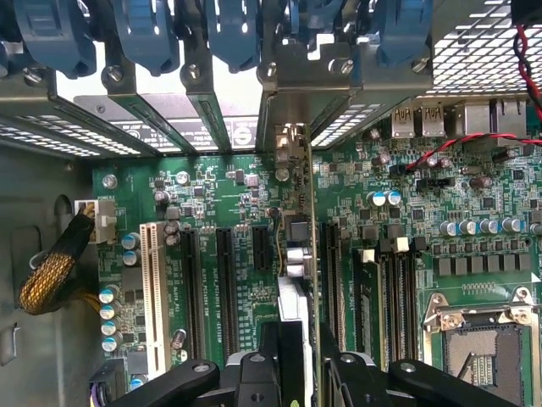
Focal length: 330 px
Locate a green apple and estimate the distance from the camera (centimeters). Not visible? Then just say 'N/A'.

N/A

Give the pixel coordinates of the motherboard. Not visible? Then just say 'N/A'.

(212, 195)

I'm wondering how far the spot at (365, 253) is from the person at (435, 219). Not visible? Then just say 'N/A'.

N/A

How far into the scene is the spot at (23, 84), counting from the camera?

8.4 cm

